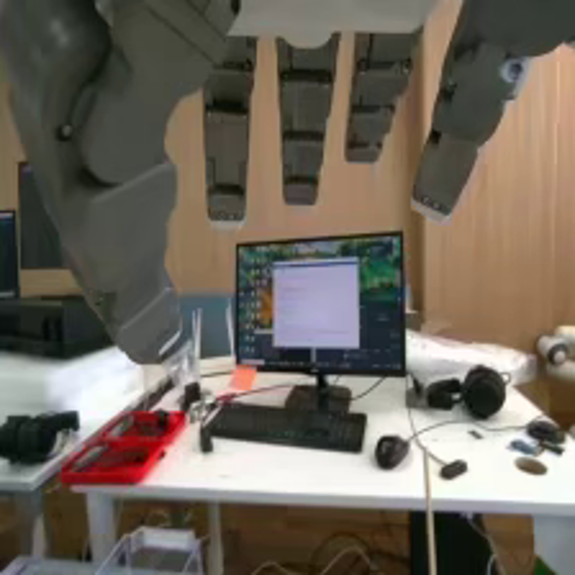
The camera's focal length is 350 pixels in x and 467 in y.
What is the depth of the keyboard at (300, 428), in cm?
97.0
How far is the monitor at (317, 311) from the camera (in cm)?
108.8
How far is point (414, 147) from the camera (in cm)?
256.0
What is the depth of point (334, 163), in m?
2.65
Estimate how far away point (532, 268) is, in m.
2.36
